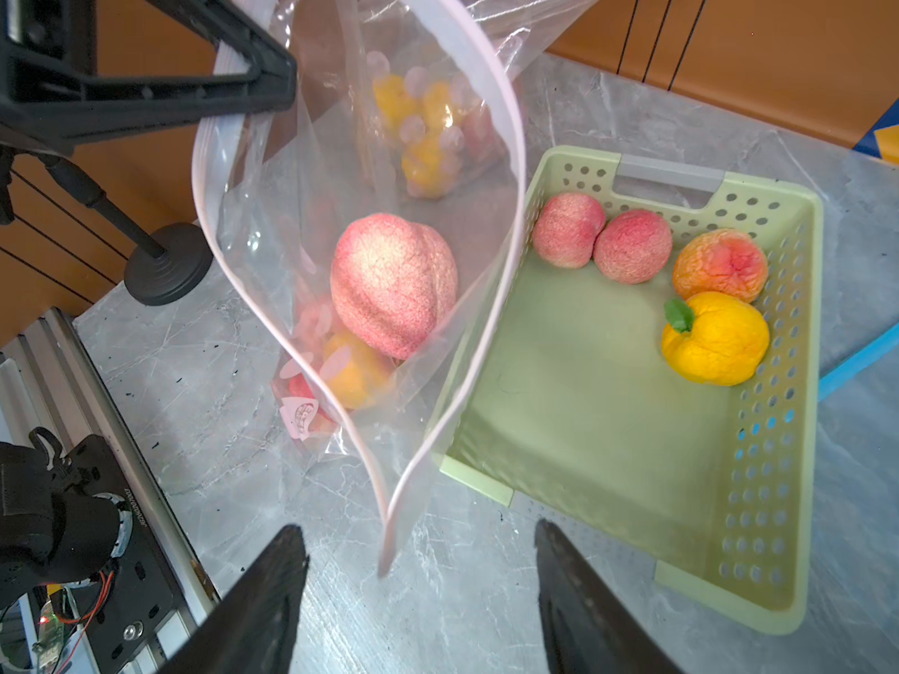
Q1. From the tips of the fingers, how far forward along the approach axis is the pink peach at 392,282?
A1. 8.9 cm

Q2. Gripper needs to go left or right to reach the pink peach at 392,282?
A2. left

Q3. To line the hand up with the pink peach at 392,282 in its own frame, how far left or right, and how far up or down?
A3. left by 1.3 cm / up by 3.3 cm

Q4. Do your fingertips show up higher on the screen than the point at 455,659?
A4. yes

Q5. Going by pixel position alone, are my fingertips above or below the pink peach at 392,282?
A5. below

